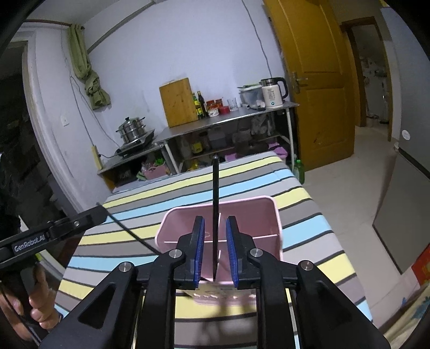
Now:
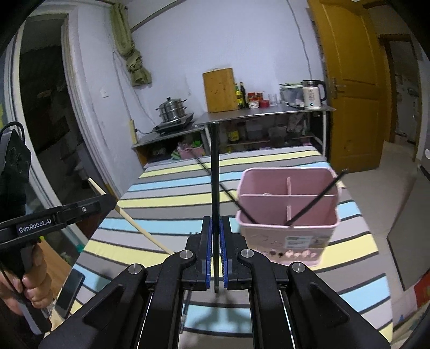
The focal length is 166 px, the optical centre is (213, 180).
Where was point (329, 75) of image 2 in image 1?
[289, 70]
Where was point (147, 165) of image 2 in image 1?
[116, 189]
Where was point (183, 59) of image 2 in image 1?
[139, 75]
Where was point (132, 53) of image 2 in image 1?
[89, 75]
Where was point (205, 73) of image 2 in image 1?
[162, 87]
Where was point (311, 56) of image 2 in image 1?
[269, 54]
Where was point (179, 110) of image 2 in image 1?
[138, 129]
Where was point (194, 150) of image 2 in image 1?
[158, 169]
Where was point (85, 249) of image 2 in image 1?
[60, 289]
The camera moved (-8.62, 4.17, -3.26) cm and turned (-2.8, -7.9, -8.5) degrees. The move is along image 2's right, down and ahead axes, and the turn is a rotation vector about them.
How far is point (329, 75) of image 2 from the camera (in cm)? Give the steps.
Same point in image 1: (289, 70)
Lens distortion: too large to triangulate
Depth ≈ 90.6 cm
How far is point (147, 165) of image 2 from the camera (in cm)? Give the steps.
Same point in image 1: (116, 189)
Lens distortion: too large to triangulate
Depth ≈ 157.1 cm
